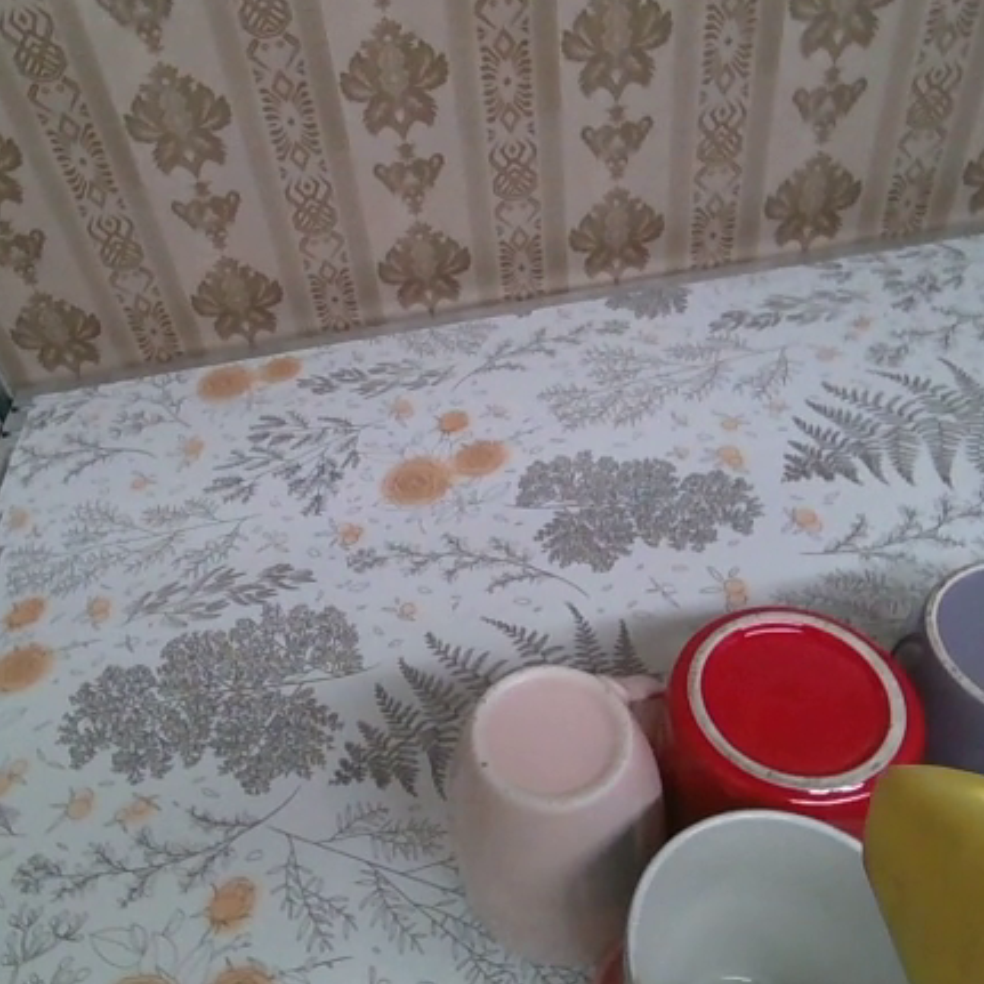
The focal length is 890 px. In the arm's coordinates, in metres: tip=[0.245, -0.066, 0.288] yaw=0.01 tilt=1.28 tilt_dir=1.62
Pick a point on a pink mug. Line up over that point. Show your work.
Pink mug: at (555, 772)
Where the gripper would land: below the image
Gap right in the image ~ 0.022 m
Gap up in the image ~ 0.099 m
Image right, in the arm's axes = (cos(yaw), sin(yaw)) = (cos(0.01), sin(0.01)) = (1.000, 0.010)
Image up, in the arm's axes = (-sin(yaw), cos(yaw)) = (-0.010, 1.000)
Move = gap right * image right + gap up * image up = 0.022 * (1.000, 0.010) + 0.099 * (-0.010, 1.000) = (0.021, 0.099) m
New position = tip + move = (0.245, -0.066) + (0.021, 0.099) = (0.266, 0.033) m
Distance to move = sqrt(0.021**2 + 0.099**2) = 0.101 m
Lined up before moving (within 0.02 m)? 0.101 >= 0.02, so no
